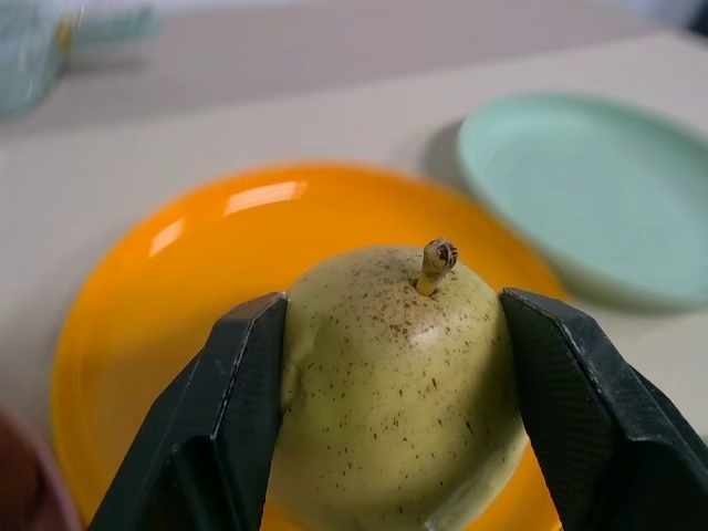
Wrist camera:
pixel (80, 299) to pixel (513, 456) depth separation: 0.08 meters
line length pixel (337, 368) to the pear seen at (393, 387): 0.01 meters
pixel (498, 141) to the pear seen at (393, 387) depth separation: 0.22 meters
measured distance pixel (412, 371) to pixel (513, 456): 0.03 meters
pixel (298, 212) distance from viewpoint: 0.23 meters
